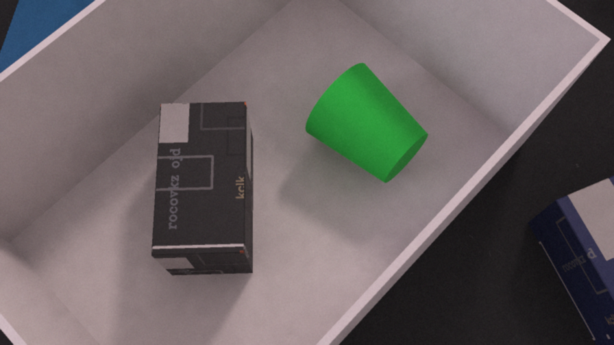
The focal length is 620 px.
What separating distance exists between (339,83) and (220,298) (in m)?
0.199

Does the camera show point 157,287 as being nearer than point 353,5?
Yes

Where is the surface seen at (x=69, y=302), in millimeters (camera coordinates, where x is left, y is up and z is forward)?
(193, -105, 502)

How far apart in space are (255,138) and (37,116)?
18.6 centimetres

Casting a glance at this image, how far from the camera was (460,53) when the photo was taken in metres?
0.518

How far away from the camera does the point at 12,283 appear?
0.412m

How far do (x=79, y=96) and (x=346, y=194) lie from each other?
23.0 cm

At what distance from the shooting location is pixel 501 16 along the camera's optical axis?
44.9 centimetres

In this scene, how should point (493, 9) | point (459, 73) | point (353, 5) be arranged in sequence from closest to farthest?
point (493, 9)
point (459, 73)
point (353, 5)

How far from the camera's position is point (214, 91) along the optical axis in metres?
0.570

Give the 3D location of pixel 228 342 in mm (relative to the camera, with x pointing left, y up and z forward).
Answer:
(62, -135, 491)

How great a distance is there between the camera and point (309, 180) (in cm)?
53.9

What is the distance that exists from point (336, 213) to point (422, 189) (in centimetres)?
7.8

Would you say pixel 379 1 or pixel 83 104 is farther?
pixel 379 1

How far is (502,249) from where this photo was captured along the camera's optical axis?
0.521m

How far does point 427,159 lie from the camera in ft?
1.793

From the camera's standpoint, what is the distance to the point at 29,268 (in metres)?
0.500
